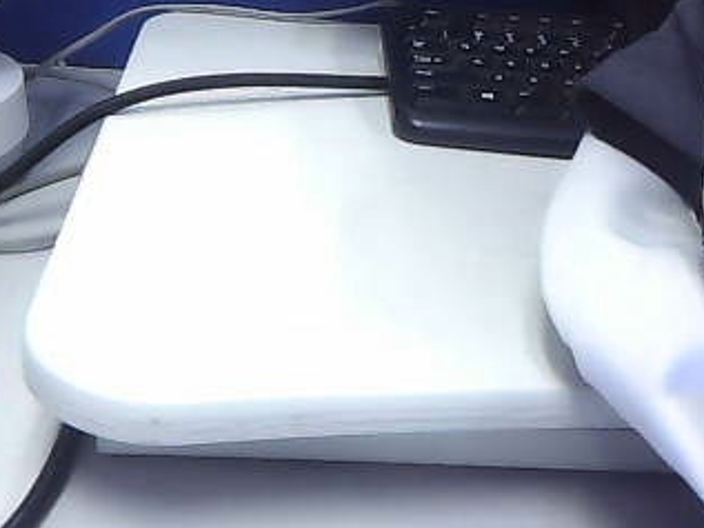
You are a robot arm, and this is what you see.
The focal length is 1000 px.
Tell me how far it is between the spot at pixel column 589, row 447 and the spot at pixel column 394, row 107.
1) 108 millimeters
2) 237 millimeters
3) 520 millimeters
2

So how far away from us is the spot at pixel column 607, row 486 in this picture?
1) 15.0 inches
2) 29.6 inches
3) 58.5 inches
1

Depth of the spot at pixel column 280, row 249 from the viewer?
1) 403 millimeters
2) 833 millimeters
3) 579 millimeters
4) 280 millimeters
1

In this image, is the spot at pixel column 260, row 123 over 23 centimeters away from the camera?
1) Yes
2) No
1

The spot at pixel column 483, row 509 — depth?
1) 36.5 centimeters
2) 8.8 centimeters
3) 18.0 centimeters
1

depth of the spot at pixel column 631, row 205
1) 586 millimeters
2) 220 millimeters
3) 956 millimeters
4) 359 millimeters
4

